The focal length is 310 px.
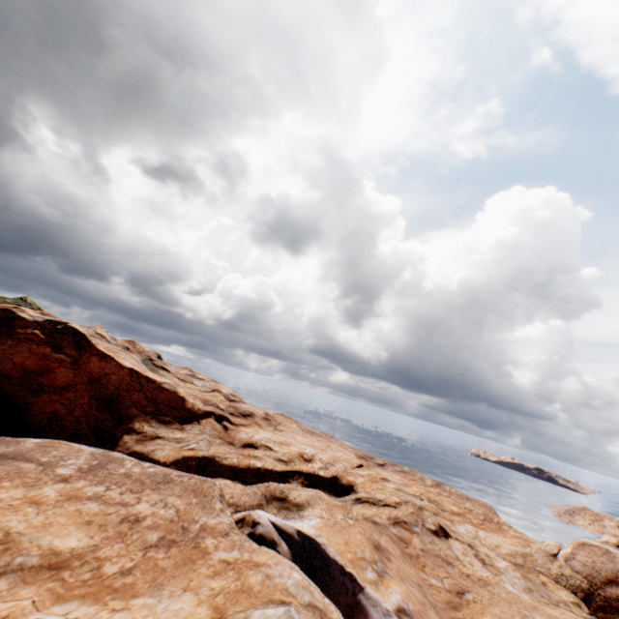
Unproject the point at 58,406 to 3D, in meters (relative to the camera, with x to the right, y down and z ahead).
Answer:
(-22.28, 8.63, 27.47)

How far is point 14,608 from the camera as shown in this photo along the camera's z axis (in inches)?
368

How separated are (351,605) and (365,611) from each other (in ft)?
2.10

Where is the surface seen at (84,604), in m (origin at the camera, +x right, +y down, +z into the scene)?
(-7.52, 9.85, 10.35)

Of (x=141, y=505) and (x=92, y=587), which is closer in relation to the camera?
(x=92, y=587)

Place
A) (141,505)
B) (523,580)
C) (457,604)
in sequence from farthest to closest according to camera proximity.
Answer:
(523,580) → (457,604) → (141,505)

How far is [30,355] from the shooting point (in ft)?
94.0

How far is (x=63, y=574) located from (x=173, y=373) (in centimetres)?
4168

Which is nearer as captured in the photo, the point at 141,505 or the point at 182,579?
the point at 182,579

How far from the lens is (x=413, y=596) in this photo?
16656 mm

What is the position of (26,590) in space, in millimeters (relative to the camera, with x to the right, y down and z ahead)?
(-9248, 9185, 10117)

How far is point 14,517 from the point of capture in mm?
12562

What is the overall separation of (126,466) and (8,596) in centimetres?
781

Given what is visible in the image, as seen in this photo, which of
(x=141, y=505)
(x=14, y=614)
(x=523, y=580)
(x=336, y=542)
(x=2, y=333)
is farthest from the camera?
(x=2, y=333)

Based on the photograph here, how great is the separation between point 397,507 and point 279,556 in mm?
16193

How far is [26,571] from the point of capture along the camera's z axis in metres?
10.8

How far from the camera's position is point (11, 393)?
2712 centimetres

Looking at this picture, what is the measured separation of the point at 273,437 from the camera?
3853 cm

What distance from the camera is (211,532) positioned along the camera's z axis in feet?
47.9

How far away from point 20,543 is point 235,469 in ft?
58.4

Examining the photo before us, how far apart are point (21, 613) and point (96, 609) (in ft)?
6.57

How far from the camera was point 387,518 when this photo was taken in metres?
24.7

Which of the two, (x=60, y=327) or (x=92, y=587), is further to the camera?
(x=60, y=327)
